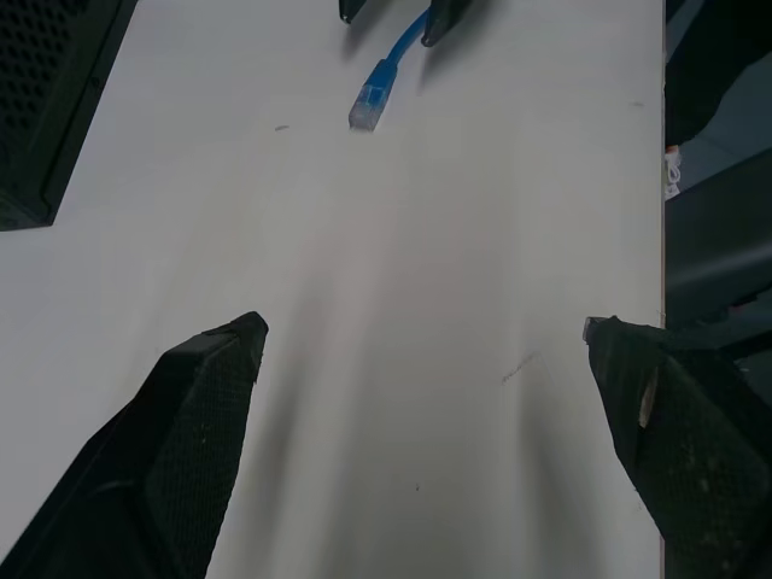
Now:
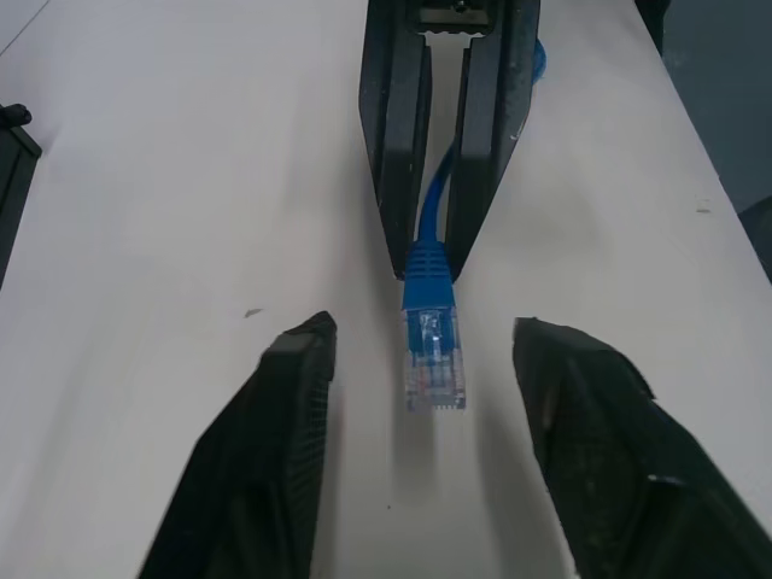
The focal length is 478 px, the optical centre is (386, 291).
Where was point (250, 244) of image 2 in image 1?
[294, 82]
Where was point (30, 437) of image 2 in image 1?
[117, 186]
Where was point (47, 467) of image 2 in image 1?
[127, 205]
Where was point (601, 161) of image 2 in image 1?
[587, 60]
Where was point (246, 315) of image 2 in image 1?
[281, 129]
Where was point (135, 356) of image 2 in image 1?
[196, 145]
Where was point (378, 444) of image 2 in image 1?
[353, 221]
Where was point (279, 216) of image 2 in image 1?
[320, 65]
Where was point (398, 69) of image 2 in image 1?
out of view
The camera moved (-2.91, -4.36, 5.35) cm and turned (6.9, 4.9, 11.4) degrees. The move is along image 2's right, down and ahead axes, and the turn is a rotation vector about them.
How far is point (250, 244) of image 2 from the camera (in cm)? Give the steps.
Match in image 1: (294, 82)
Lens distortion: small
Corrected for the turn = (294, 82) rotated by (-6.9, -4.9, -11.4) degrees = (222, 169)
Disparity in y = 169 - 244 = -75 px
Pixels from centre = 169 - 291 = -122 px
Depth = (focal length * move down - pixels from centre * move ahead) / disparity = (478 * (-4.36) - (-122) * 5.35) / (-75) = (-2084.08 - (-652.7)) / (-75) = -1431.38 / (-75) = 19.1 cm
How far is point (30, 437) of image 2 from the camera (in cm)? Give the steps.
Match in image 1: (117, 186)
Lens distortion: small
Corrected for the turn = (117, 186) rotated by (-6.9, -4.9, -11.4) degrees = (54, 302)
Disparity in y = 302 - 437 = -135 px
Pixels from centre = 302 - 291 = 11 px
Depth = (focal length * move down - pixels from centre * move ahead) / disparity = (478 * (-4.36) - 11 * 5.35) / (-135) = (-2084.08 - 58.85) / (-135) = -2142.93 / (-135) = 15.9 cm
